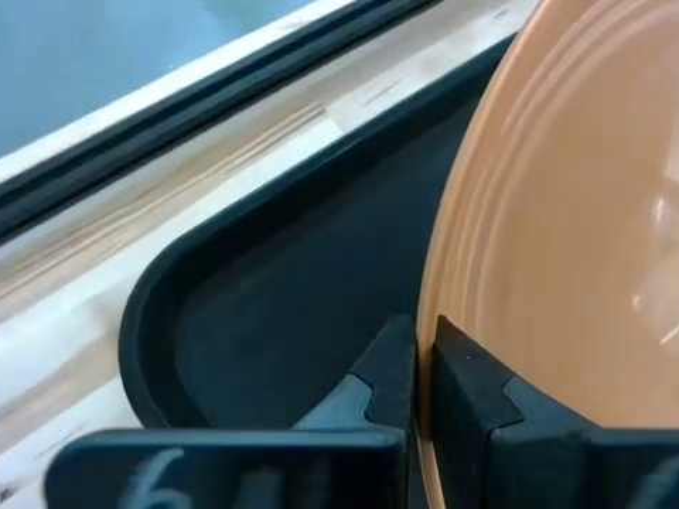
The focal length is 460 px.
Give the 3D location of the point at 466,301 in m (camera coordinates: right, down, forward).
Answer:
(0.031, 0.012, 0.111)

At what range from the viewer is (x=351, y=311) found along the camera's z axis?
26.9 cm

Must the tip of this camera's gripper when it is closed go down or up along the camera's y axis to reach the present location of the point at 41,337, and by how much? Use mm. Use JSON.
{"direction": "down", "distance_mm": 23}

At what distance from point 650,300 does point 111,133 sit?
0.877 ft

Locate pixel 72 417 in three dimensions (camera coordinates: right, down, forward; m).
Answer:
(-0.134, 0.083, 0.241)

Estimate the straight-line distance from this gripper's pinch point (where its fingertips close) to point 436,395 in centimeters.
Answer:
2.4

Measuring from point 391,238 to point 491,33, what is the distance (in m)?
0.179

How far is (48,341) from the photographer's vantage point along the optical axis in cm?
24.8

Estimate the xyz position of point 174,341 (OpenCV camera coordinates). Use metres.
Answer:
(-0.088, 0.047, 0.253)

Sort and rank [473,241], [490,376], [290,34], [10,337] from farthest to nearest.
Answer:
[290,34], [10,337], [473,241], [490,376]

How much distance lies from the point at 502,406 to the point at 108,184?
263 mm

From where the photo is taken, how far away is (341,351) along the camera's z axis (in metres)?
0.263

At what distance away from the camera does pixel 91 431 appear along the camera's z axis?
0.810 feet

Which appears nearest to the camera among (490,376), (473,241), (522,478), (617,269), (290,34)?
(522,478)

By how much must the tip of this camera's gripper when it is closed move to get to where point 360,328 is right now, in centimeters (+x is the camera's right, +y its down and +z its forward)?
(-0.7, 2.3, 15.9)

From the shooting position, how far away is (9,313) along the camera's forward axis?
0.249 metres

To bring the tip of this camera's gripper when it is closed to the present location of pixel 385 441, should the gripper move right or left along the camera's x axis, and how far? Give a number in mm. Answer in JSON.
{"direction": "left", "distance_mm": 16}

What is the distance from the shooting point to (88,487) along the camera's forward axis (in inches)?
1.49

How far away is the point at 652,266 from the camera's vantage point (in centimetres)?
13.2

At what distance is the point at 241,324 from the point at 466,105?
0.206m

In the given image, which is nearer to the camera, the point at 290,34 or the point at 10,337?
the point at 10,337

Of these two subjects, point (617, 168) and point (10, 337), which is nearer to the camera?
point (617, 168)

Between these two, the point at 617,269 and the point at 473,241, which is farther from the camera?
the point at 617,269

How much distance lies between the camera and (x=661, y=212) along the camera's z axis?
5.15 inches

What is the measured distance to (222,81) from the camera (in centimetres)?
27.6

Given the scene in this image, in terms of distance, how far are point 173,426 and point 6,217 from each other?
14.1 cm

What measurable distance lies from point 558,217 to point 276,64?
0.216 meters
